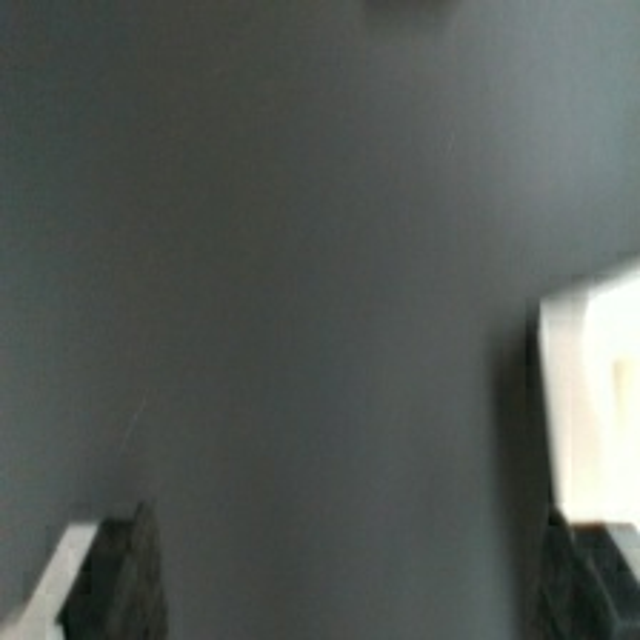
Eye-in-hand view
**Question:** Tell me how far into the scene pixel 175,332 sits, measured from the camera. (in millimeters) No need to be exact. Spell it out.
**Answer:** One hundred sixty-five millimetres.

**Question:** Could you tell me how far apart pixel 558,147 and pixel 292,535 really are? (in millimeters) No need to be exact. Spell it out.
**Answer:** One hundred twenty-six millimetres.

**Question:** I'm checking: pixel 558,147 further than 250 millimetres from the camera?
**Answer:** No.

